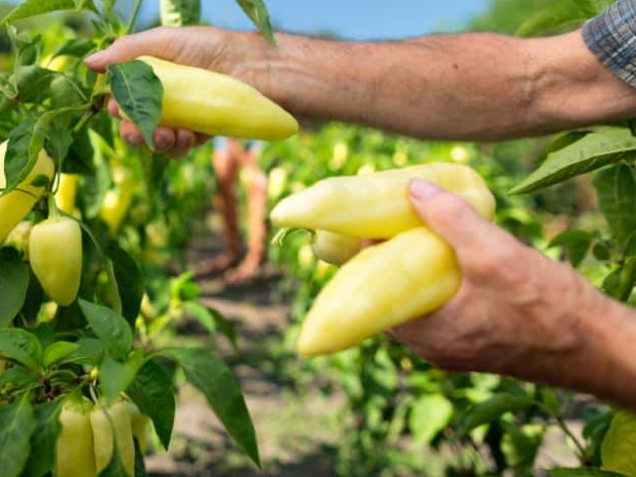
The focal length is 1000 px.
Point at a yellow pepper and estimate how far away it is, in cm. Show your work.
Position in the image: (377, 200)
Edges: (270, 216), (484, 184)
Size in the image = √((484 - 270)² + (216 - 184)²) = 216 px
True size ≈ 13.6 cm
Depth = focal length × true size / size in the image = 1000 × 13.6 / 216 = 63.0 cm
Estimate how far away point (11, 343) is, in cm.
61.3
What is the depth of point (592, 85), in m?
0.90
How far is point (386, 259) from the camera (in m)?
0.60
